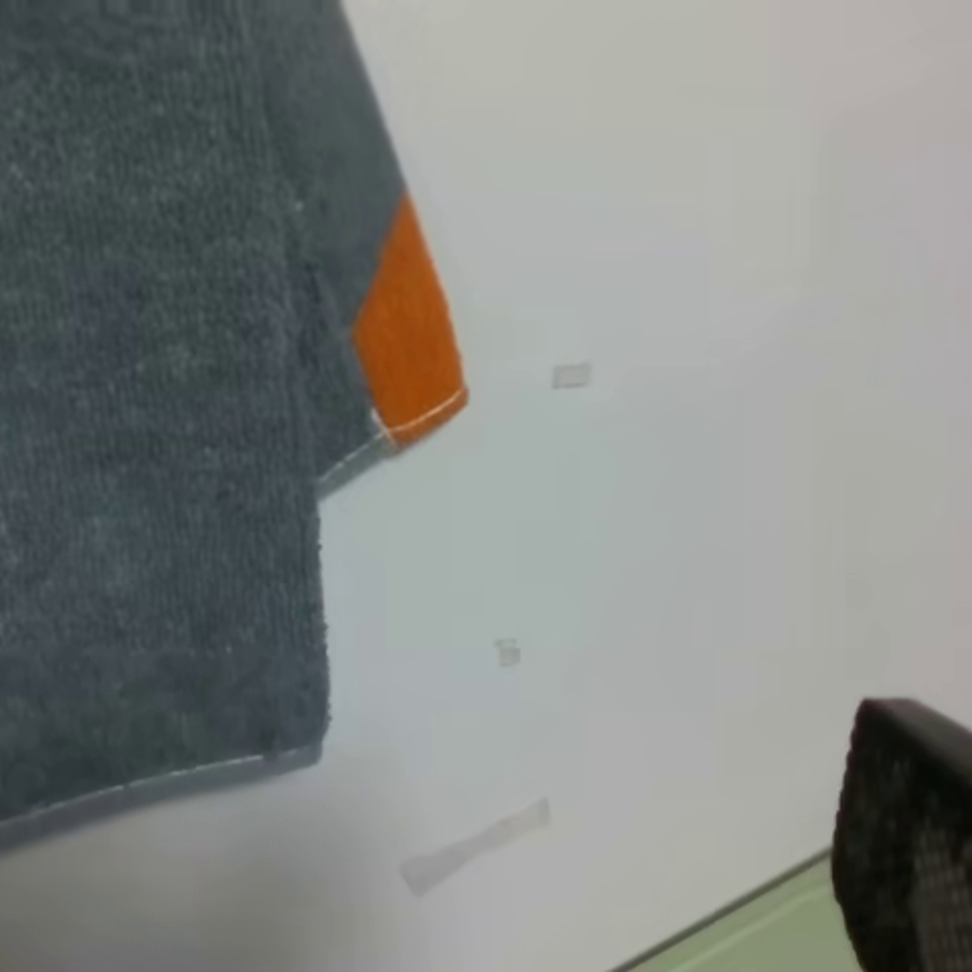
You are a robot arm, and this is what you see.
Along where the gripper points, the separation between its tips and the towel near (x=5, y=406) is 0.12 m.
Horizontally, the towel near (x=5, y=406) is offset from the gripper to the left.
